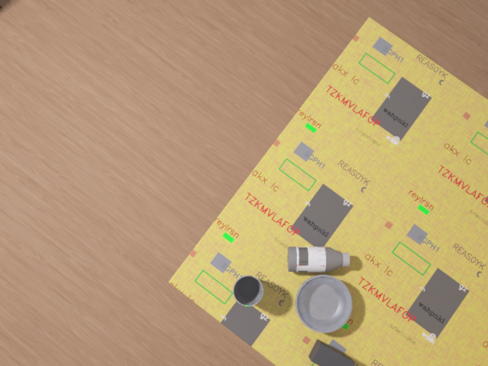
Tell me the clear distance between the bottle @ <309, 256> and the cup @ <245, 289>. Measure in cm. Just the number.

6.4

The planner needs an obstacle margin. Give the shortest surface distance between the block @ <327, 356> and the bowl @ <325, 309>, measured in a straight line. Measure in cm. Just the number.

1.9

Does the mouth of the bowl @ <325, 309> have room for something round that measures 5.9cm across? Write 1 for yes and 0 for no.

1

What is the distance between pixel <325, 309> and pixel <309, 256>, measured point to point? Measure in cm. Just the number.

12.5

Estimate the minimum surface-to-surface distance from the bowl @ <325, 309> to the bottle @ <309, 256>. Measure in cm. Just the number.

0.6

